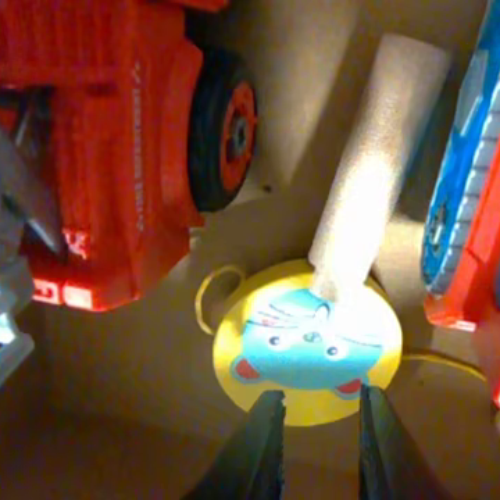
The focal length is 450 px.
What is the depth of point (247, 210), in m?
0.12
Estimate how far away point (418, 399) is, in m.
0.14
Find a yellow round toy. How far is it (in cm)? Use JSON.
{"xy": [299, 346], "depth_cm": 11.6}
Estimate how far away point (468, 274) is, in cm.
8.0
